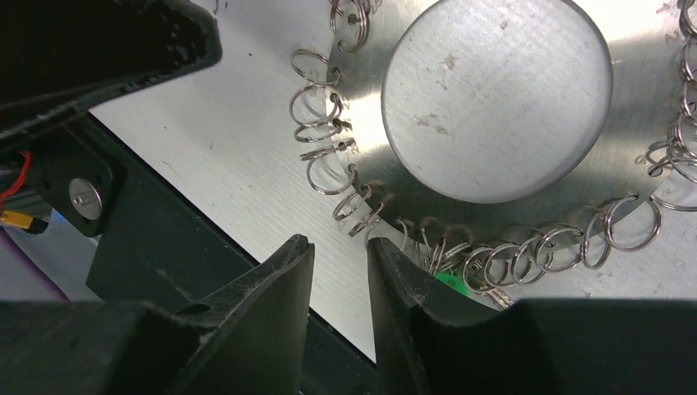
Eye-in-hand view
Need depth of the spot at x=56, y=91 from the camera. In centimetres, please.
7.1
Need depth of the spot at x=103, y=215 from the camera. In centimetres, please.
24.6
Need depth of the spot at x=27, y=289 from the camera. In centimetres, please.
31.4
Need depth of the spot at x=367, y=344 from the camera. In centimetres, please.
20.9
